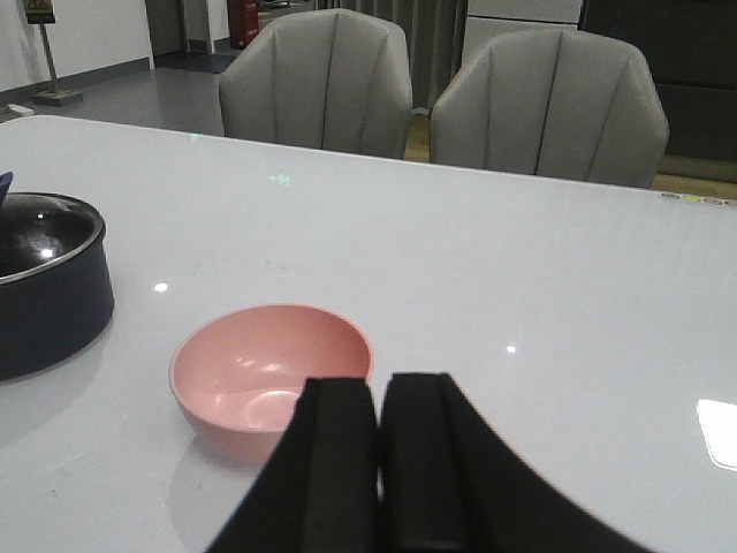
Quick one: depth of the surface at (560, 425)? Answer in a sentence.
The camera is separated from the surface at (560, 425) by 0.42 meters.
Is the surface at (431, 239) nearer to the camera than the surface at (160, 480), or the other way round? Answer in a sentence.
In the depth comparison of the surface at (160, 480) and the surface at (431, 239), the closer one is the surface at (160, 480).
Between the surface at (496, 386) and the surface at (431, 239), how far is it? Answer in a sentence.
The distance from the surface at (431, 239) to the surface at (496, 386) is 0.27 meters.
What's the spatial distance between the surface at (397, 267) and the surface at (560, 425)? Answer in a sentence.
The real-world distance between the surface at (397, 267) and the surface at (560, 425) is approximately 0.25 meters.
Could you tell me how far apart the surface at (160, 480) and the surface at (288, 305) really are? Answer in a sentence.
A string stretched from the surface at (160, 480) to the surface at (288, 305) would measure 0.15 meters.
How far does the surface at (288, 305) lie from the point of view of this shot? Answer in a sentence.
The surface at (288, 305) appears at a camera distance of 0.44 meters.
